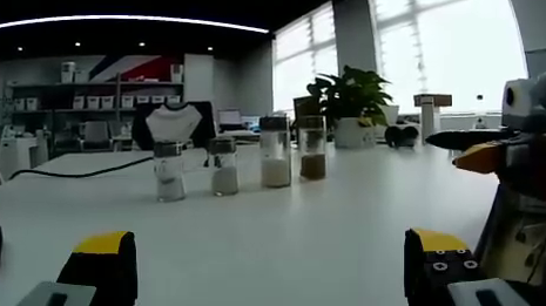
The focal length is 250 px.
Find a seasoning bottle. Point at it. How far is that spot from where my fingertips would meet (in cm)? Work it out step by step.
Where the fingertips would meet: at (266, 221), depth ≈ 12.4 cm
Seasoning bottle: at (273, 127), depth ≈ 41.7 cm
Ahead = object depth - fingertip depth = 41.7 - 12.4 = 29.3 cm
Right of the fingertips ≈ 0.5 cm
Down from the fingertips ≈ -4.9 cm
Straight-line distance = √(ahead² + right² + down²) = √(29.3² + 0.5² + (-4.9)²) = 29.7 cm
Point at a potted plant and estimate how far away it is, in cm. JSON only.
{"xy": [351, 99], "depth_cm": 102.0}
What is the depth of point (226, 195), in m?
0.375
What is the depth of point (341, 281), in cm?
14.2
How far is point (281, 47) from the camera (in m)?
4.419
